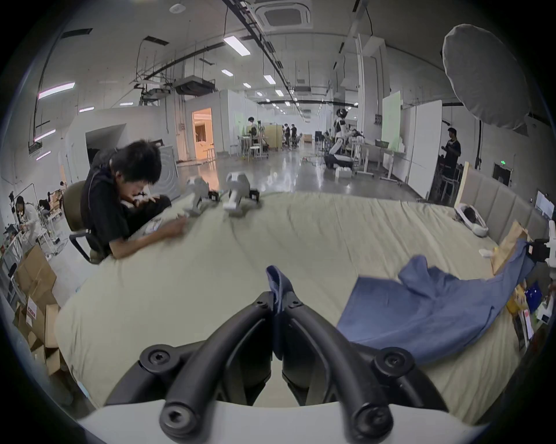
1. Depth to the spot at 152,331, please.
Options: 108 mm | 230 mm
230 mm
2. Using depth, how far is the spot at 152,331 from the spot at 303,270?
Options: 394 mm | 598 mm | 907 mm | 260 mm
394 mm
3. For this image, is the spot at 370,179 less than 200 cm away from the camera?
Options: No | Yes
No
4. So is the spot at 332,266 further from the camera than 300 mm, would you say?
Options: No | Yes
Yes
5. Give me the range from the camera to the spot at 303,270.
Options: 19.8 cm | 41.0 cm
41.0 cm
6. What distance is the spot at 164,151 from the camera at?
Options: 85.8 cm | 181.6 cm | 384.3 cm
181.6 cm
